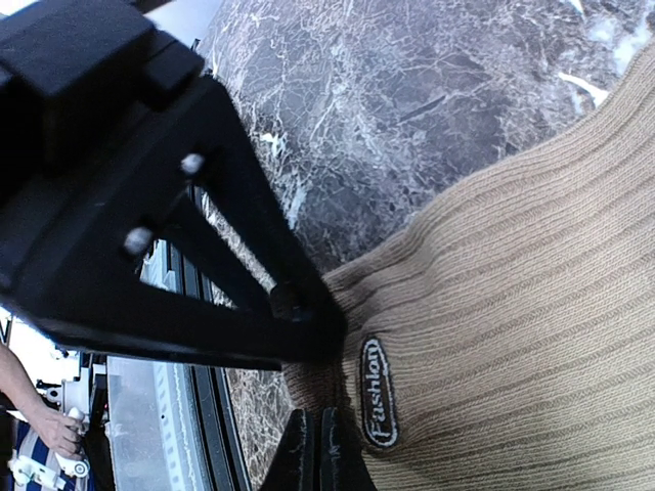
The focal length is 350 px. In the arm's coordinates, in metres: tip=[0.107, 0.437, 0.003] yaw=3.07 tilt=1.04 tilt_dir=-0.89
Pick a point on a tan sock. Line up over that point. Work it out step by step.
Tan sock: at (508, 307)
Where the gripper would land: (335, 420)
Offset right in the image ≈ 0.053 m
Offset up in the image ≈ 0.031 m
Image right, in the arm's axes = (cos(yaw), sin(yaw)) = (cos(3.07), sin(3.07)) = (-0.997, 0.072)
Image up, in the arm's axes = (-sin(yaw), cos(yaw)) = (-0.072, -0.997)
Move = offset right × image right + offset up × image up = 0.053 × (-0.997, 0.072) + 0.031 × (-0.072, -0.997) = (-0.055, -0.027) m
Target = tip + move = (0.107, 0.437) + (-0.055, -0.027) = (0.052, 0.410) m
Distance to move = √((-0.055)² + (-0.027)²) = 0.061 m
Lined up already (within 0.02 m)? 0.061 ≥ 0.02, so no
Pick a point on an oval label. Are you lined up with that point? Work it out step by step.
Oval label: at (379, 409)
Where the gripper would land: (335, 420)
Offset right in the image ≈ 0.020 m
Offset up in the image ≈ 0.006 m
Image right, in the arm's axes = (cos(yaw), sin(yaw)) = (cos(3.07), sin(3.07)) = (-0.997, 0.072)
Image up, in the arm's axes = (-sin(yaw), cos(yaw)) = (-0.072, -0.997)
Move = offset right × image right + offset up × image up = 0.020 × (-0.997, 0.072) + 0.006 × (-0.072, -0.997) = (-0.020, -0.005) m
Target = tip + move = (0.107, 0.437) + (-0.020, -0.005) = (0.087, 0.432) m
Distance to move = √((-0.020)² + (-0.005)²) = 0.021 m
Lined up (within 0.02 m)? 0.021 ≥ 0.02, so no
